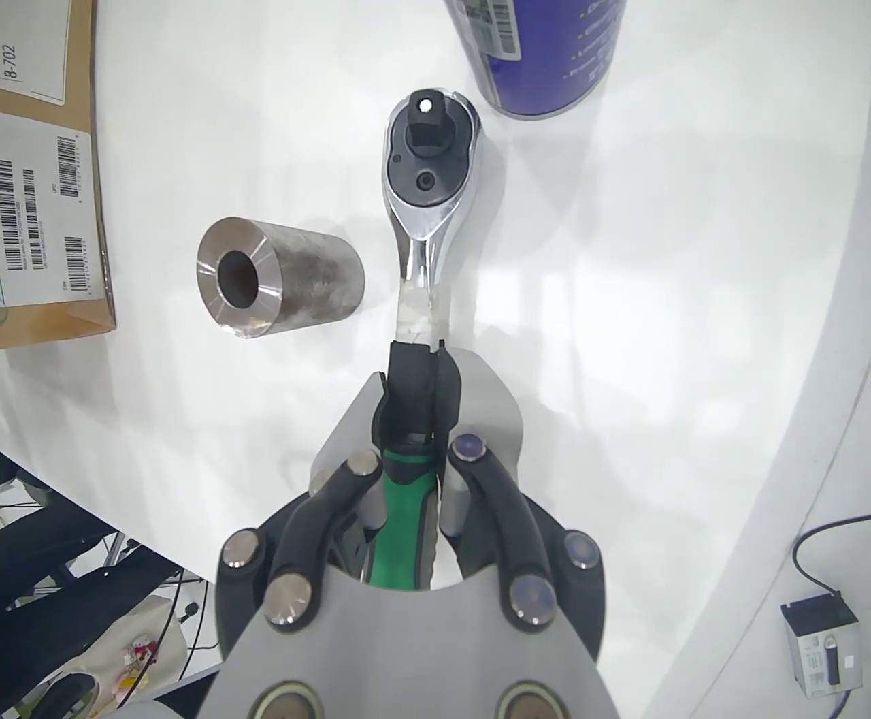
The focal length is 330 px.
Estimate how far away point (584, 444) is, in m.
0.130
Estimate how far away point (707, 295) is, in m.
0.104
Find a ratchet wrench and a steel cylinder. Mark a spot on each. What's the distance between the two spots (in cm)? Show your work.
Ratchet wrench: at (426, 204), depth ≈ 9.9 cm
Steel cylinder: at (280, 277), depth ≈ 10.3 cm
Offset in the image plane ≈ 5.1 cm
Depth offset = 10.3 - 9.9 = 0.4 cm
Distance = √(offset in the image plane² + depth offset²) = √(5.1² + 0.4²) = 5.1 cm
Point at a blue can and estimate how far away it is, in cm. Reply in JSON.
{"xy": [544, 47], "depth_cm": 7.2}
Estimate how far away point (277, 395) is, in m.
0.181
